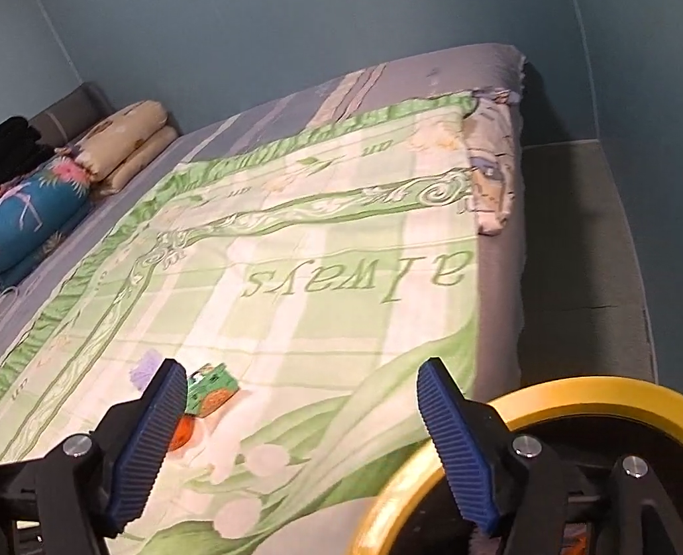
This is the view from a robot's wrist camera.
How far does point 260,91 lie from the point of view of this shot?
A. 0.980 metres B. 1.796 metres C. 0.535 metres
B

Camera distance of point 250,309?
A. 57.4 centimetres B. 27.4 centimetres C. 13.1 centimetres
A

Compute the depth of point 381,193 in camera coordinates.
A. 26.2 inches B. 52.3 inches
A

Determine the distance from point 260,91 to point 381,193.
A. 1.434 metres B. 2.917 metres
A

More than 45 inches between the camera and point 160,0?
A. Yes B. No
A

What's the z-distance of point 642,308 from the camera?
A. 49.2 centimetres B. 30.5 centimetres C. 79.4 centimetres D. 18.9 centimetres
C

